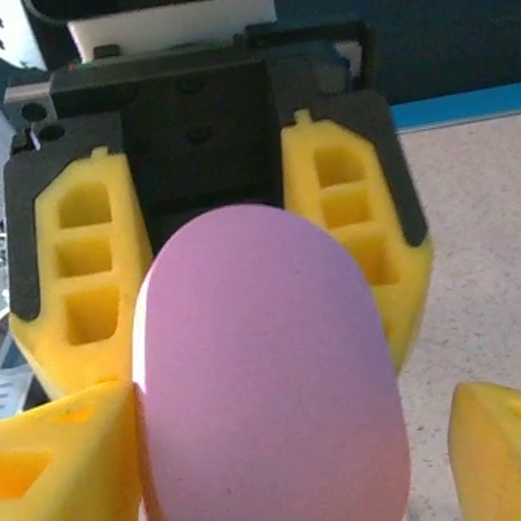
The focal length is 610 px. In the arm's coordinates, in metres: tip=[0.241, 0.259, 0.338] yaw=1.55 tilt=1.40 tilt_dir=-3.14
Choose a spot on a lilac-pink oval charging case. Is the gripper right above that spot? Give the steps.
Lilac-pink oval charging case: at (274, 431)
Going straight down, the gripper lands at: (300, 414)
Offset right in the image ~ -0.003 m
Offset up in the image ~ -0.007 m
Image right, in the arm's axes = (cos(yaw), sin(yaw)) = (cos(1.55), sin(1.55)) = (0.021, 1.000)
Image up, in the arm's axes = (-sin(yaw), cos(yaw)) = (-1.000, 0.021)
Move = offset right * image right + offset up * image up = -0.003 * (0.021, 1.000) + (-0.007) * (-1.000, 0.021) = (0.007, -0.003) m
Target = tip + move = (0.241, 0.259) + (0.007, -0.003) = (0.248, 0.256) m
Distance to move = sqrt(0.007**2 + (-0.003)**2) = 0.008 m
Lined up (within 0.02 m)? 0.008 < 0.02, so yes
